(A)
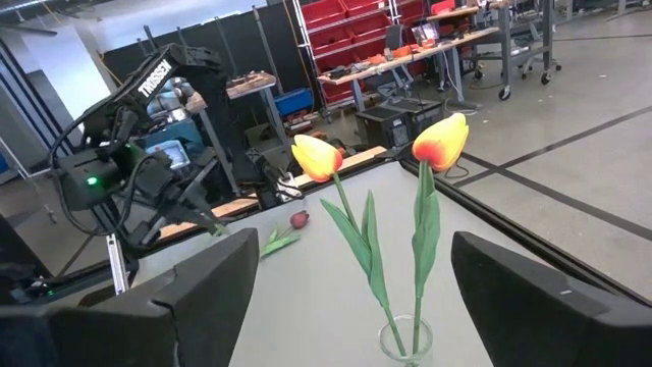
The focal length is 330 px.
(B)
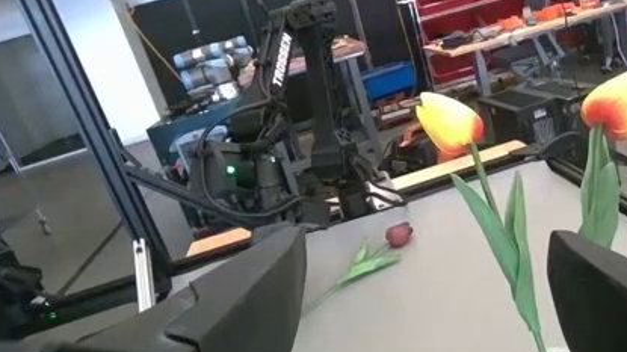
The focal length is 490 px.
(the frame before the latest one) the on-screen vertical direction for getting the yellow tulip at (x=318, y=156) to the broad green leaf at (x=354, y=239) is down
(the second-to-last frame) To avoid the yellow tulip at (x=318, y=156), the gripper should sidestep right.
